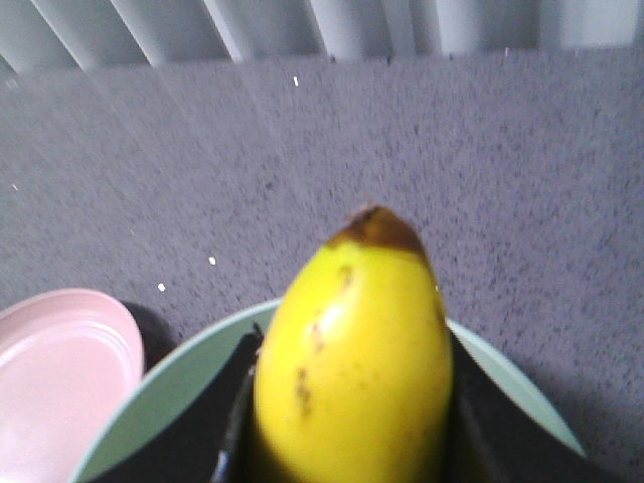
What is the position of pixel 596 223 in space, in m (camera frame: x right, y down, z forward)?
(0.169, -0.004, 0.310)

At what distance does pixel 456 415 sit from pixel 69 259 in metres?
0.440

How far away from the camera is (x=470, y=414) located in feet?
0.251

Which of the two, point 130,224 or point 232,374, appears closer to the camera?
point 232,374

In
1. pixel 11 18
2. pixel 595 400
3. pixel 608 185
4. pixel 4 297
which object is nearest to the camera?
pixel 595 400

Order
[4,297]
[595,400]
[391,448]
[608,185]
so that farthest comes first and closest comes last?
1. [4,297]
2. [608,185]
3. [595,400]
4. [391,448]

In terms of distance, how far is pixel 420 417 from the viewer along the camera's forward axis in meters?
0.077

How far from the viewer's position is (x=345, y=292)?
8.2cm

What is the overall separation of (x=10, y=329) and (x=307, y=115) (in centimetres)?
30.7

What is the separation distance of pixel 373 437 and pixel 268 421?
17mm

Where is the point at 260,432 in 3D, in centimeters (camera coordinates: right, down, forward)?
(-1.0, 3.2, 7.8)

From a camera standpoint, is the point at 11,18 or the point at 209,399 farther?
the point at 11,18

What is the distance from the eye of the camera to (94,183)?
51.6cm

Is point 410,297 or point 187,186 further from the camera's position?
point 187,186

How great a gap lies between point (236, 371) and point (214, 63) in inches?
23.13

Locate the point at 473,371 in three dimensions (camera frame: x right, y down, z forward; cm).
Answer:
(2.6, 2.5, 8.8)

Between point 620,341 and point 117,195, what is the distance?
43.7cm

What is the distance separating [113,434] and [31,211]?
1.271 ft

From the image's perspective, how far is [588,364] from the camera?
258mm

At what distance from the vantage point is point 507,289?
0.979 feet

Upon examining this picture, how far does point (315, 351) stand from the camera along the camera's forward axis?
78 millimetres

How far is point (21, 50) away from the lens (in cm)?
75.9

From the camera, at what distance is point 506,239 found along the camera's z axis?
1.055ft
